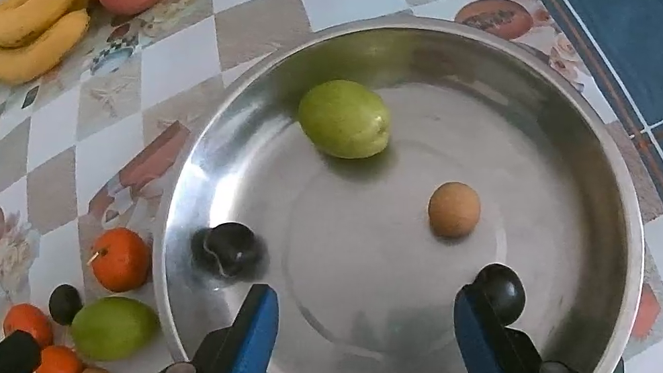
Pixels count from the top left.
### Which way in the image, up or down, should the robot move the small tan round fruit at column 456, row 203 to put it at the green mango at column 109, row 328?
[A] down
[B] up
[A] down

### Considering the gripper fingers open to 1 centimeter, is the small tan round fruit at column 456, row 203 narrow enough to fit between them?
[A] No
[B] Yes
[A] No

### Move the small tan round fruit at column 456, row 203, not the camera: which way, horizontally, gets it centred in the image?
[A] left
[B] right
[A] left

### Compared to the green mango, is the small tan round fruit at column 456, row 203 more to the left or to the right in this photo?
[A] right
[B] left
[A] right

